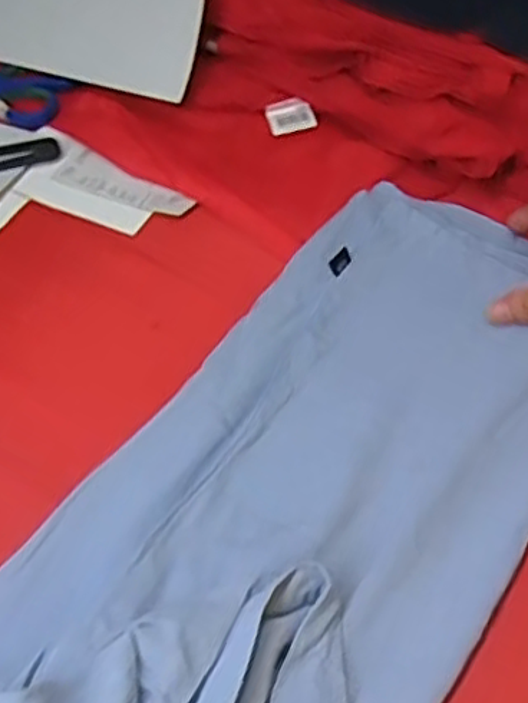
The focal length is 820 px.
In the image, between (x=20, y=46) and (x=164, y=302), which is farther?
(x=20, y=46)

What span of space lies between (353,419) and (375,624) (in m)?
0.11

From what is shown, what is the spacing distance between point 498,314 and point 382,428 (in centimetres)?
10.3

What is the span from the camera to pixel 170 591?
39.2cm

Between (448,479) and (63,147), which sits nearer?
(448,479)

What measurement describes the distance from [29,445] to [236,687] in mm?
182

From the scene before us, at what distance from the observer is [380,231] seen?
0.51 meters

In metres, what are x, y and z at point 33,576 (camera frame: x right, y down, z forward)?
(-0.109, 0.106, 0.412)

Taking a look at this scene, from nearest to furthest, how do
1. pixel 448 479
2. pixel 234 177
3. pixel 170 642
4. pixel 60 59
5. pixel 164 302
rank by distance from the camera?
pixel 170 642 < pixel 448 479 < pixel 164 302 < pixel 234 177 < pixel 60 59

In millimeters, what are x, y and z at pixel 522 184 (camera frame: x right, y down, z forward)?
(176, -114, 539)

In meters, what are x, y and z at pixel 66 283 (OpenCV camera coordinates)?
(-0.126, -0.045, 0.537)

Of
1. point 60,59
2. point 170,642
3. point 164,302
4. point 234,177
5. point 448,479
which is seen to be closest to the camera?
point 170,642

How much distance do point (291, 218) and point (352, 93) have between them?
0.11m

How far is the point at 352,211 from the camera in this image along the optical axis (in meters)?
0.52

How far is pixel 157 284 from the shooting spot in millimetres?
527

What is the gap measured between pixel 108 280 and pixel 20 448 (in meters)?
0.12

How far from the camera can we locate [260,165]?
58.2 cm

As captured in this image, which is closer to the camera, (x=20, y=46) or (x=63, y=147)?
(x=63, y=147)

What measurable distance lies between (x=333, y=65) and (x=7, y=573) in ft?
1.27

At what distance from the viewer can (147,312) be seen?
51.7cm

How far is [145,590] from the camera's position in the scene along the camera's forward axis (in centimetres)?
39.2

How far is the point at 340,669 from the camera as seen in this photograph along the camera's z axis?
1.265 feet

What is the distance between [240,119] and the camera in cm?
61.5
